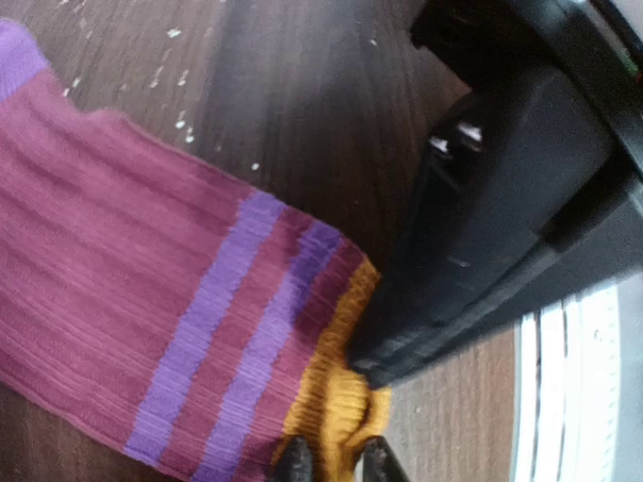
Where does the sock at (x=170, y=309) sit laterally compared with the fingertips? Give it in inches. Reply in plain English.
Taken left-right from the claw, the sock at (x=170, y=309) is located 1.7 in left.
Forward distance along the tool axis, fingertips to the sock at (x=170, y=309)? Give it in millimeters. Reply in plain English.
Moving straight along its axis, the tool tip reaches the level of the sock at (x=170, y=309) after 11 mm.
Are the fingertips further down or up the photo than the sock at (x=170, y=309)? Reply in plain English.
The fingertips are further down in the photo.
